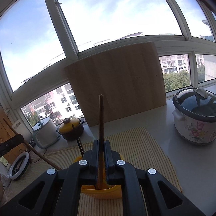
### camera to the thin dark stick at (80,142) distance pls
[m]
0.261 m.

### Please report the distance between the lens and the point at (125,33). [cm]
54.0 cm.

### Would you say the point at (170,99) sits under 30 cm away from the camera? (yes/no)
No.

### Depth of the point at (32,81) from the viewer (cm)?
55.4 cm.

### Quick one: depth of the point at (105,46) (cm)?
55.0 cm.

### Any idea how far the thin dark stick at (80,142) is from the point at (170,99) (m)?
0.689 m.

